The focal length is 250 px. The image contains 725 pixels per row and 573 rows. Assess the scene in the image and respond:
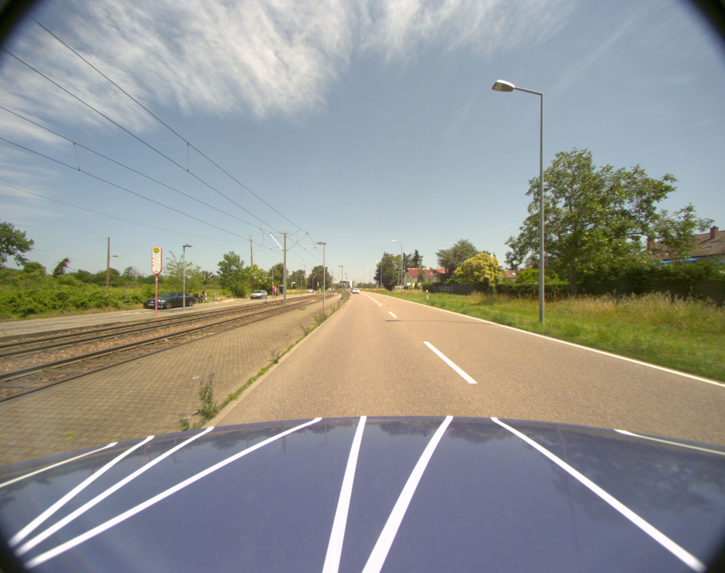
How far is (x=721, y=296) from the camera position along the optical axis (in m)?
12.4

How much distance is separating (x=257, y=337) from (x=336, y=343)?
271 centimetres

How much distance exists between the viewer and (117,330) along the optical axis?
10.5 metres

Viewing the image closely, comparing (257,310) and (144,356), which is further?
(257,310)

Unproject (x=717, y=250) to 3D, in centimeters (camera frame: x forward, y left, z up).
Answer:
(3394, -4716, 522)

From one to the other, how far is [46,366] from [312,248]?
20.9m

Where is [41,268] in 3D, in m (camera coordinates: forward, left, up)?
(45.35, 57.46, 3.77)

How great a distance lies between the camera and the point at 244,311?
18.7m

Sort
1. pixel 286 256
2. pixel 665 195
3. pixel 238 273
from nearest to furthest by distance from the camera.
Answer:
pixel 665 195 < pixel 286 256 < pixel 238 273

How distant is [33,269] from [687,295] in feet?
267

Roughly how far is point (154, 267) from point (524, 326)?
1870 cm

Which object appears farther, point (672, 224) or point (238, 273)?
point (238, 273)

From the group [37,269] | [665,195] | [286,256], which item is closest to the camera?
[665,195]

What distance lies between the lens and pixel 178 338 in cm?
915

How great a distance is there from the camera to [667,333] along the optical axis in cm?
731

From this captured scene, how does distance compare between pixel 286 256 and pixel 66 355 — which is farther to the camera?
pixel 286 256

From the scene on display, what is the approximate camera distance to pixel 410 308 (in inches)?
736

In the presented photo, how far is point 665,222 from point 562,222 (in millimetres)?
5235

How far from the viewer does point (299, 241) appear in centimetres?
2553

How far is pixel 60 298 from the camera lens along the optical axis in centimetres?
1589

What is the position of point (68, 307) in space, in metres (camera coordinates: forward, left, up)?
(16.06, 18.66, -1.11)

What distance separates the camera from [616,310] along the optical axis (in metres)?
10.0

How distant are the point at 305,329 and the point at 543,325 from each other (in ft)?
28.4
